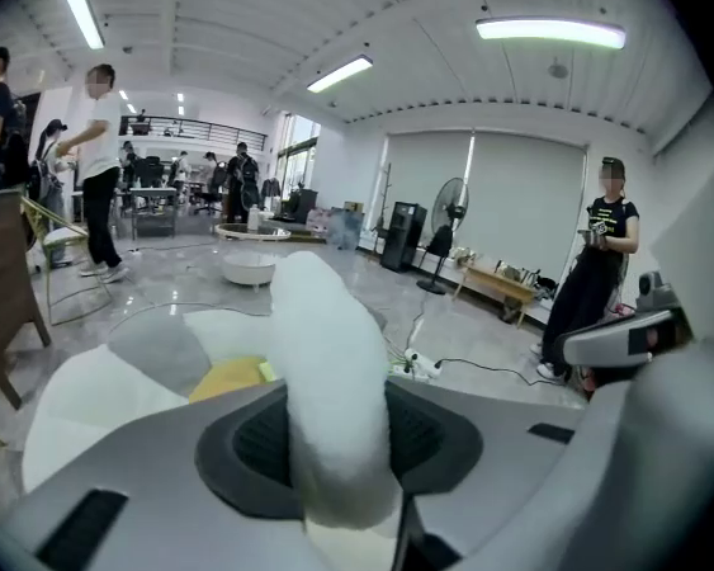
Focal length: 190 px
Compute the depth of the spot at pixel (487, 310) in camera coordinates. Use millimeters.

2243 millimeters.

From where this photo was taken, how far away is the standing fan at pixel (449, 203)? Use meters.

2.159 meters.

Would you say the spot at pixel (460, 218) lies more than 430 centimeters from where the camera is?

No.

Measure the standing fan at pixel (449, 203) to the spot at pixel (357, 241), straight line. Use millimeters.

2101 millimeters.

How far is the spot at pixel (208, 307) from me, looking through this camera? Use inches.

38.6 inches.

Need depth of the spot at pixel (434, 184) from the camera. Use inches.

117.0 inches.

